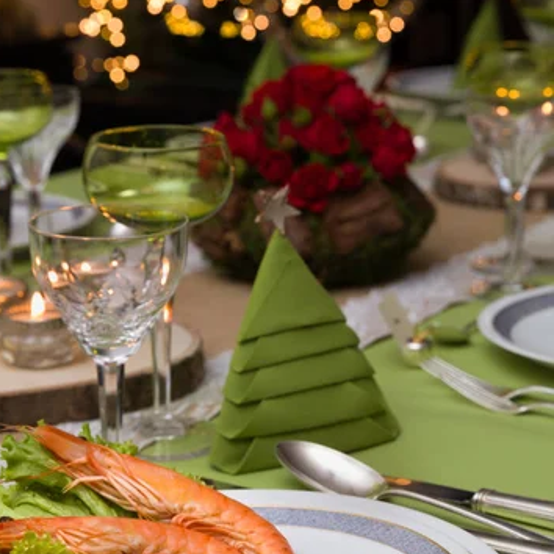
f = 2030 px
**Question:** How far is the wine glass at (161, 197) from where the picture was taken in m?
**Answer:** 1.252 m.

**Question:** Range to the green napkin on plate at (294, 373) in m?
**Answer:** 1.146 m.

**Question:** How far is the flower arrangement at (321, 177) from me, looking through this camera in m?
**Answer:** 1.478 m.

